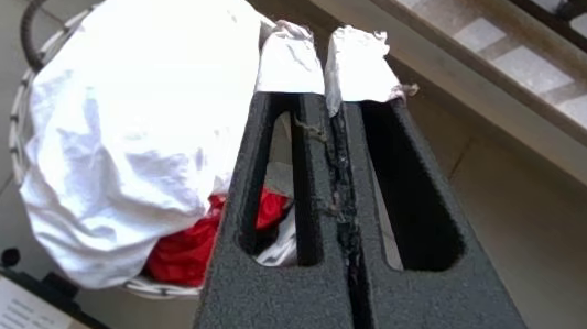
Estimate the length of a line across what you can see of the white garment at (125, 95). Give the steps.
Real size ≈ 22.4 cm
Opposite edges: (73, 36), (211, 194)
Apparent size = √((211 − 73)² + (194 − 36)²) = 210 px
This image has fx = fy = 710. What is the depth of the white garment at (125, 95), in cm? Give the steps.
Distance from the camera = focal length × real size / apparent size = 710 × 22.4 / 210 = 75.7 cm
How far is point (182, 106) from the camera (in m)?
0.723
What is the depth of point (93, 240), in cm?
71.1
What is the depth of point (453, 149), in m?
1.038
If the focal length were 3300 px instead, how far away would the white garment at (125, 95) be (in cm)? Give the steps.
Distance from the camera = focal length × real size / apparent size = 3300 × 22.4 / 210 = 352.0 cm
